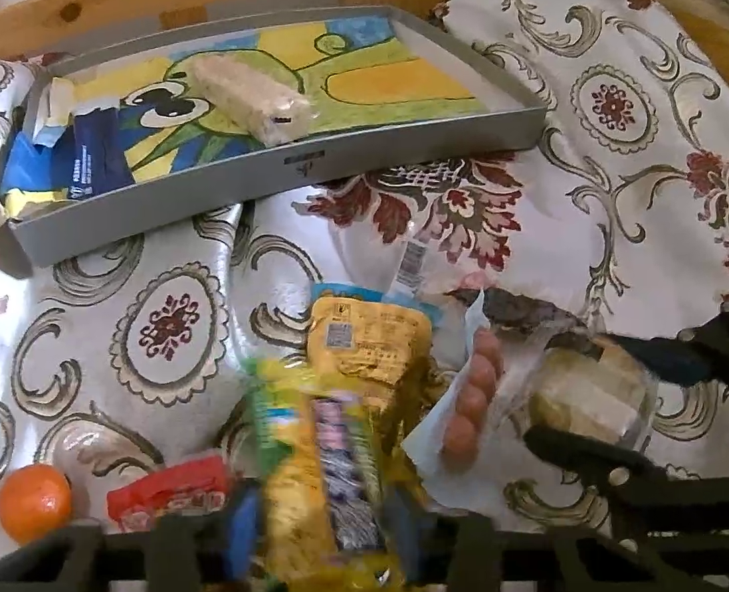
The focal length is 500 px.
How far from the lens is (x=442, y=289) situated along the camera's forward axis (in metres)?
0.266

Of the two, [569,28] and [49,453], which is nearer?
[49,453]

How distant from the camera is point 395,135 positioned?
28.2 cm

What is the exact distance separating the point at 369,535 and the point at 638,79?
1.222 ft

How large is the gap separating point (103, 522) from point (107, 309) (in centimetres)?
11.9

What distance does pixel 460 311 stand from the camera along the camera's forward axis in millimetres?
261

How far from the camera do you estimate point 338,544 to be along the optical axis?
0.131 m

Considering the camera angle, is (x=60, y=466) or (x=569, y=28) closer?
(x=60, y=466)

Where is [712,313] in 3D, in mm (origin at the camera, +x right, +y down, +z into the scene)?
(217, 1, 252)

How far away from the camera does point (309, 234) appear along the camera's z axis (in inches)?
10.65

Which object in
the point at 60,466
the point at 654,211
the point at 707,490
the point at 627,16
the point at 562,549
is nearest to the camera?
the point at 562,549

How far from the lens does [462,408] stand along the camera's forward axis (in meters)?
0.201

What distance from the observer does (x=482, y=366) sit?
0.211 meters

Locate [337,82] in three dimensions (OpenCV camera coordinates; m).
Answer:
(-0.020, -0.181, 0.389)

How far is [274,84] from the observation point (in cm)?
31.8

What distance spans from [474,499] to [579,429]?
6.3 centimetres

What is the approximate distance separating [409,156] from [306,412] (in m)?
0.194

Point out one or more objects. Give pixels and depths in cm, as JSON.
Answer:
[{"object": "biscuit pack", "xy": [328, 496], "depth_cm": 14.2}, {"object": "pale bar", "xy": [250, 100], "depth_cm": 30.2}, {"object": "red packet", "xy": [167, 496], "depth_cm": 18.5}, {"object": "orange-yellow pouch", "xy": [365, 343], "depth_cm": 23.4}, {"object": "grey tray", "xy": [293, 168], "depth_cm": 27.2}, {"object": "mandarin", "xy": [32, 501], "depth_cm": 15.6}]
